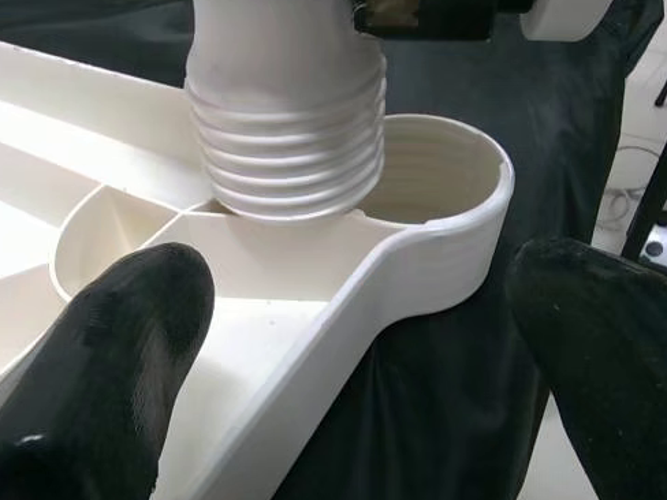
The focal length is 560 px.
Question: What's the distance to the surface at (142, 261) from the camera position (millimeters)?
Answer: Estimated at 90 mm.

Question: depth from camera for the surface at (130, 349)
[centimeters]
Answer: 6.6 cm.

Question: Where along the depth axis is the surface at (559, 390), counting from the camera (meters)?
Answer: Its depth is about 0.087 m.

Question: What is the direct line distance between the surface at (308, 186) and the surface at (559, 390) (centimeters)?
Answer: That's roughly 7.8 cm.

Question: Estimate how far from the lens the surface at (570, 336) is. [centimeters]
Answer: Approximately 8.3 cm.

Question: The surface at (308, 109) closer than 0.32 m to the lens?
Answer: Yes

